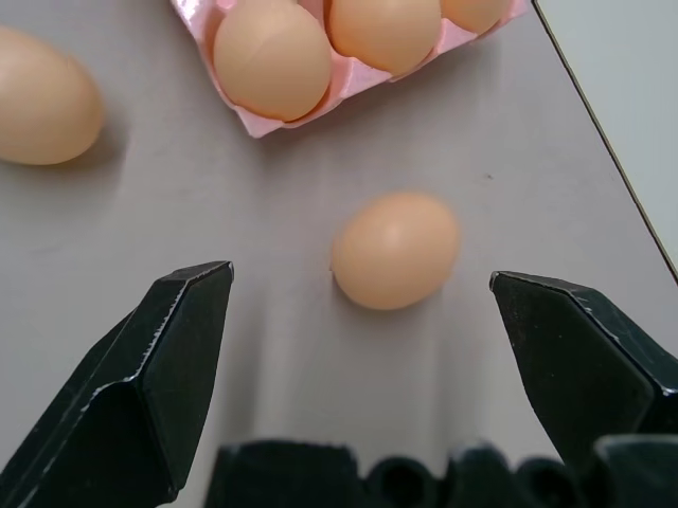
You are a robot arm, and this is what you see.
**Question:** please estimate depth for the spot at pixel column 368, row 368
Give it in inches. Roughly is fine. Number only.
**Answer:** 6

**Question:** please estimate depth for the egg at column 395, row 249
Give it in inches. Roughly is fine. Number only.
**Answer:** 5

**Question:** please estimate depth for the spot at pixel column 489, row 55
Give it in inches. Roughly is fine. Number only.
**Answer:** 8

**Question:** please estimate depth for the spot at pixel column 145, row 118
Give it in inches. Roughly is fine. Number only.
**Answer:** 6

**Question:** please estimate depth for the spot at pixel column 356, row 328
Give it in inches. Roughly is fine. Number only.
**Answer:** 6

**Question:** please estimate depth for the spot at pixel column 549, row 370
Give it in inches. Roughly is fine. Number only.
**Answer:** 3

